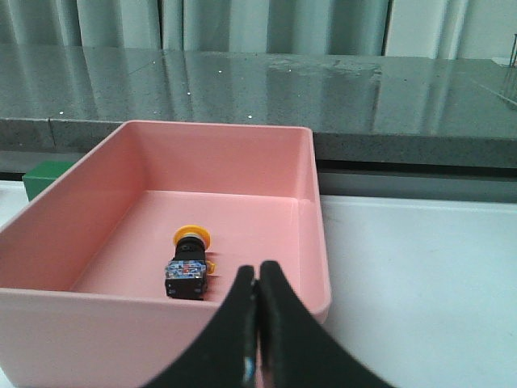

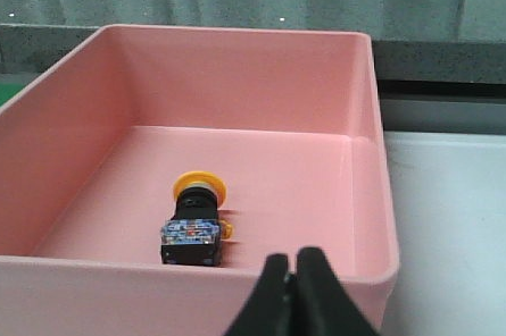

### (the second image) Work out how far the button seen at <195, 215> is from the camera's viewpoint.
14.6 inches

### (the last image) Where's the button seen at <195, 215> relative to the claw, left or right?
left

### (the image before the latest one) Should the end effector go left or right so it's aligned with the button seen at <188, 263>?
left

